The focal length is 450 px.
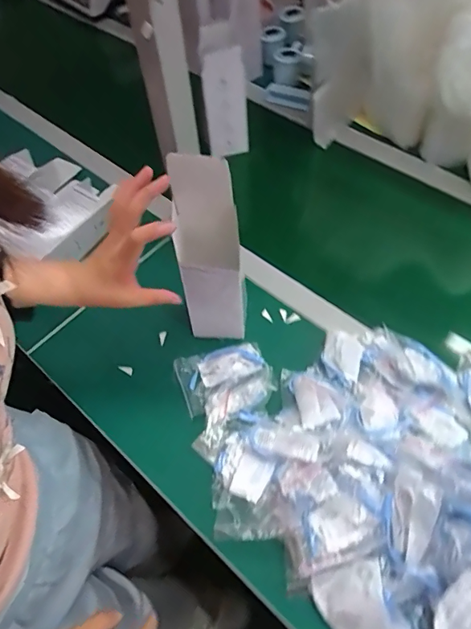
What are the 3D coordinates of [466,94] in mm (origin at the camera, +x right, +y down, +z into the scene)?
(325, -309, 631)

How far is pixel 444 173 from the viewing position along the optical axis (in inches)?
30.07

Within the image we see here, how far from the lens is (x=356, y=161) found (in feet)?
2.673

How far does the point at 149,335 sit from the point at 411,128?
0.560m

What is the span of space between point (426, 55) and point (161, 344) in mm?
564

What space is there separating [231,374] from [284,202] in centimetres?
46.6

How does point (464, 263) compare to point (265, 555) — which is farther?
point (464, 263)

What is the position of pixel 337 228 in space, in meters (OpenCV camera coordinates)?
(0.200, -0.168, 0.875)

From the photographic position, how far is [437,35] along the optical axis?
0.649m

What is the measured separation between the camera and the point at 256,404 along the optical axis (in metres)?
0.555

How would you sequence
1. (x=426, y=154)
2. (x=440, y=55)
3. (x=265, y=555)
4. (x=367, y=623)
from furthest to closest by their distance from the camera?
(x=426, y=154), (x=440, y=55), (x=265, y=555), (x=367, y=623)

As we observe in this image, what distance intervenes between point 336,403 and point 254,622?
2.598 ft

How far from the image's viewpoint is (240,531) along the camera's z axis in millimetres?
456

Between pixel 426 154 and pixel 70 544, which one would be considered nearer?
pixel 70 544

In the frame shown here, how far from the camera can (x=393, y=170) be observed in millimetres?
784

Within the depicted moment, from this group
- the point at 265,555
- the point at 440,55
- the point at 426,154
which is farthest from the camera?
the point at 426,154

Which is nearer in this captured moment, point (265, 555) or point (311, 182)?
point (265, 555)

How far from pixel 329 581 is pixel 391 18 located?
29.45 inches

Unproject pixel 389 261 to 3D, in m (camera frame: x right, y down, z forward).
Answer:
(0.298, -0.103, 0.868)

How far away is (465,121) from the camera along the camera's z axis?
0.658 meters

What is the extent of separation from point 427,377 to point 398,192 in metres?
0.336

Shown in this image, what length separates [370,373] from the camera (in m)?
0.568

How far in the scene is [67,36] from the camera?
45.81 inches
